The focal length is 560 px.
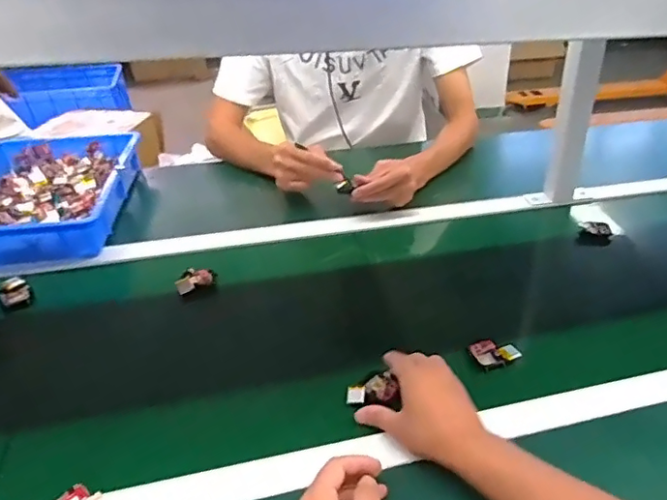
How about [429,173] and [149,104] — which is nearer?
[429,173]

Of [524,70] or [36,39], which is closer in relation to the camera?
[36,39]

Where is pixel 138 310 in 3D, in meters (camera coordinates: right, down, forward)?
(-0.264, 0.087, 0.814)

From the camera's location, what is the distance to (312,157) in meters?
0.883

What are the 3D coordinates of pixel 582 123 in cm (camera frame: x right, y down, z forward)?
(38.5, -19.6, 82.8)

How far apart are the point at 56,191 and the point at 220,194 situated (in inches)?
9.55

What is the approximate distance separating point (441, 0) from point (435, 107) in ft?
2.923

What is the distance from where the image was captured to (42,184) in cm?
96.0

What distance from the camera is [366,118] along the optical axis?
1138 mm

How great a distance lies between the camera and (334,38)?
352mm

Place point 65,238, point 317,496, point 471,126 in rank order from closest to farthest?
point 317,496 < point 65,238 < point 471,126

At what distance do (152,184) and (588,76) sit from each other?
0.765 m

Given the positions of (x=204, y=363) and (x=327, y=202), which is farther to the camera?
(x=327, y=202)

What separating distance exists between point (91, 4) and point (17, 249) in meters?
0.577

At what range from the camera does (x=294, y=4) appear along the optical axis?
1.118 ft

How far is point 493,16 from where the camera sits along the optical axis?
0.380 meters

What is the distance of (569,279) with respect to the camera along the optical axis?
0.942 metres

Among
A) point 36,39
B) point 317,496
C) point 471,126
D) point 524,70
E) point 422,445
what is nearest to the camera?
point 36,39

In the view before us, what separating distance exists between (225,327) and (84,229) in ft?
0.752

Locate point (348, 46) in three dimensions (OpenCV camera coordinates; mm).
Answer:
(12, -125, 356)

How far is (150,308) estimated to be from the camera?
818 millimetres

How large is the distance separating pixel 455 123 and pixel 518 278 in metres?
0.323

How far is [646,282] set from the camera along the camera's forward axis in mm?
805
